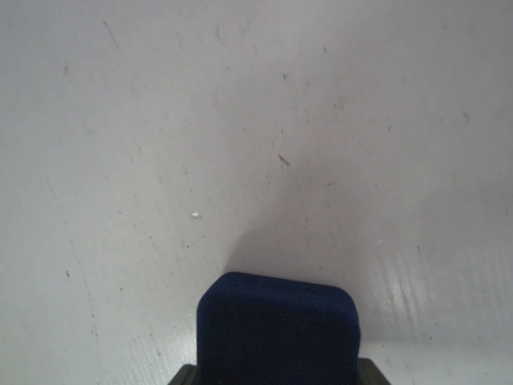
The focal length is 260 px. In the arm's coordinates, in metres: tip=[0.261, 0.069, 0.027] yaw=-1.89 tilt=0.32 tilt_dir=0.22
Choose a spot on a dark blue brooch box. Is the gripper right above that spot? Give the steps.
Dark blue brooch box: at (277, 353)
Going straight down, the gripper lands at: (273, 372)
Offset right in the picture ~ 0.002 m
Offset up in the picture ~ 0.010 m
Picture right, in the arm's axes = (cos(yaw), sin(yaw)) = (cos(-1.89), sin(-1.89)) = (-0.314, -0.949)
Picture up, in the arm's axes = (-sin(yaw), cos(yaw)) = (0.949, -0.314)
Move = offset right * picture right + offset up * picture up = 0.002 * (-0.314, -0.949) + 0.010 * (0.949, -0.314) = (0.009, -0.005) m
Target = tip + move = (0.261, 0.069) + (0.009, -0.005) = (0.270, 0.064) m
Distance to move = sqrt(0.009**2 + (-0.005)**2) = 0.010 m
Lined up (within 0.02 m)? 0.010 < 0.02, so yes
